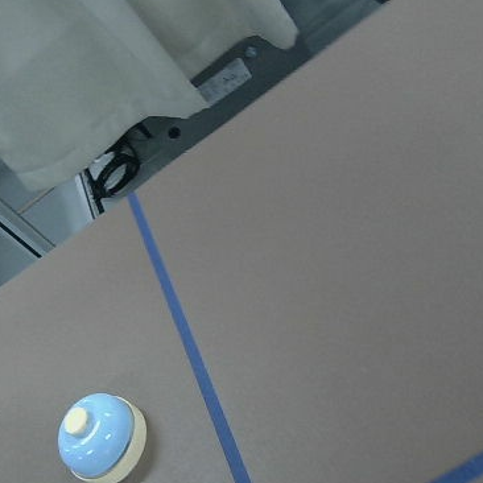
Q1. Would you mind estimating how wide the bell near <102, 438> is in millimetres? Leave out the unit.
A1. 62

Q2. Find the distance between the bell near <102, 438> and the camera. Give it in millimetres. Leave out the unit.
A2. 433

